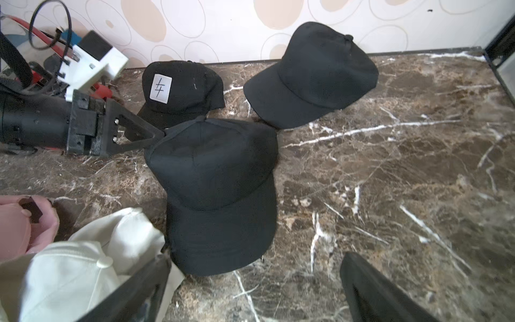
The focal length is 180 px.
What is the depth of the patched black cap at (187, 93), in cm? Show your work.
Real size ~ 16.6 cm
Edge pixels: (144, 96), (222, 91)
Size in the image = sqrt((222 - 144)**2 + (96 - 91)**2) = 78 px
Depth = focal length * real size / size in the image = 180 * 16.6 / 78 = 38.3 cm
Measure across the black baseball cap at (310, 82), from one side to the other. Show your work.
Real size ~ 14.1 cm
Edge pixels: (285, 51), (333, 110)
Size in the image = sqrt((333 - 285)**2 + (110 - 51)**2) = 76 px
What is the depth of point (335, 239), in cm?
23.9
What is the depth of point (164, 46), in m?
0.50
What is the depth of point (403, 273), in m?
0.21
